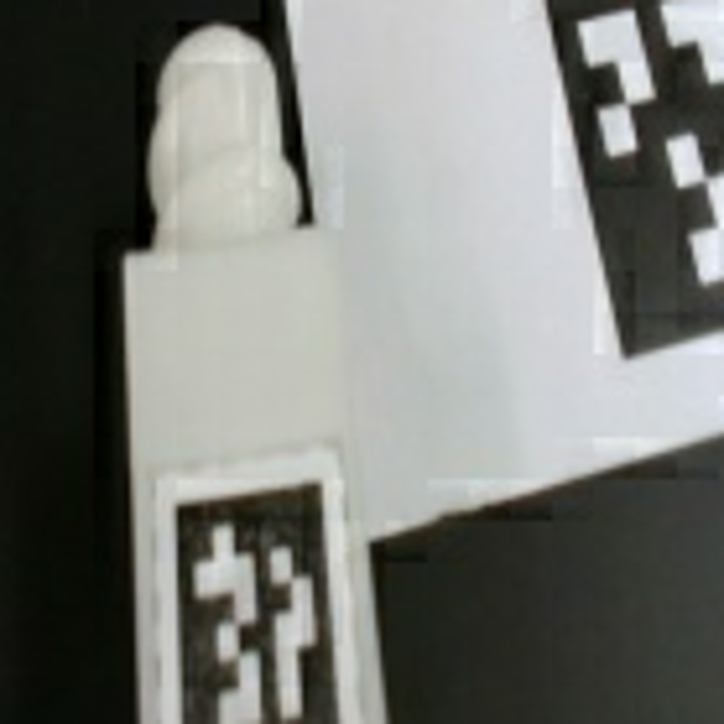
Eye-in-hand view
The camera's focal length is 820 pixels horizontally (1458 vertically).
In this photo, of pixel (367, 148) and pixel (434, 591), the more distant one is pixel (367, 148).
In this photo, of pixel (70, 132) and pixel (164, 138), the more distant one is pixel (70, 132).
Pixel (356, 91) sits 0.163 meters from the camera.
